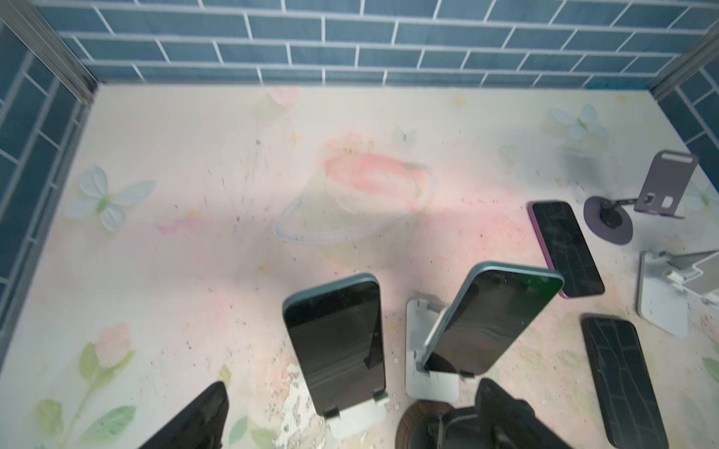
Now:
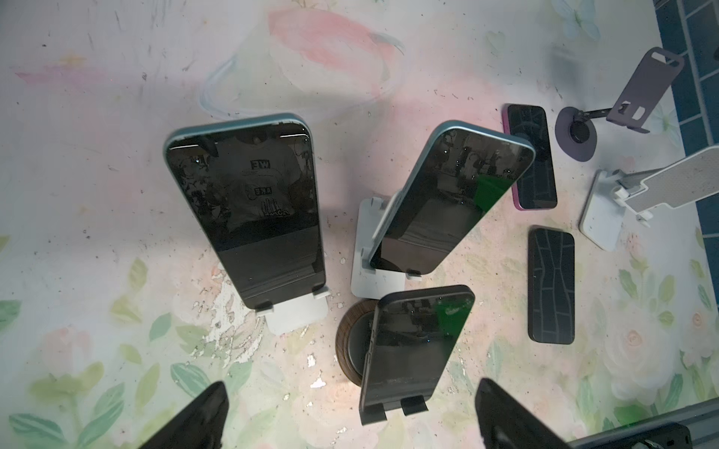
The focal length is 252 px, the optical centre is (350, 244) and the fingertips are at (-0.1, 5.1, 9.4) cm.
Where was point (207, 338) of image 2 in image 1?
[277, 442]
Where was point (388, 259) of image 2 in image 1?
[440, 360]
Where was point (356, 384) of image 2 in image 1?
out of view
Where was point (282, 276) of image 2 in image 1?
[350, 386]
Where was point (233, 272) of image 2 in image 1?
[312, 386]
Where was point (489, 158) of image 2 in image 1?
[523, 284]
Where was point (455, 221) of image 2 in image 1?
[502, 326]
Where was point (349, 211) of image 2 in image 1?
[397, 311]
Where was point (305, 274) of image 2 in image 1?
[367, 381]
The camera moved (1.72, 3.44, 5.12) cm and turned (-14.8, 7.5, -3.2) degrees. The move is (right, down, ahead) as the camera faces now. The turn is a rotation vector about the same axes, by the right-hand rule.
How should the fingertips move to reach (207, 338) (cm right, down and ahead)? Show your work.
In image 1: (277, 442)
Lens distortion: small
With the camera's turn undone = (277, 442) rotated by (14.8, -7.5, 3.2) degrees = (245, 354)
Disparity in x = 245 - 207 = 38 px
Pixels from centre = 245 - 350 = -105 px
Depth = (focal length × move right - pixels from centre × move ahead) / disparity = (252 × 1.72 - (-105) × 5.12) / 38 = (433.44 - (-537.6)) / 38 = 971.04 / 38 = 25.6 cm
Right of the camera ≈ -14.4 cm
Down from the camera ≈ 8.8 cm
Offset = (right, down, depth) - fingertips = (-14.4, 8.8, 25.6) - (-0.1, 5.1, 9.4) = (-14.3, 3.7, 16.2) cm
Would closing now pinch that exact spot? no
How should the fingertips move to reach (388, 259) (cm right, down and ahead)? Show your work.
In image 1: (440, 360)
Lens distortion: small, but non-square pixels can throw off triangulation
Estimated depth ≈ 24.9 cm
Right of the camera = (x - centre x) × depth / focal length = (388 - 350) × 24.9 / 252 = 3.8 cm
Down from the camera = (y - centre y) × depth / focal length = (259 - 244) × 24.9 / 252 = 1.5 cm
Offset = (right, down, depth) - fingertips = (3.8, 1.5, 24.9) - (-0.1, 5.1, 9.4) = (3.9, -3.6, 15.5) cm
Would closing now pinch that exact spot? no
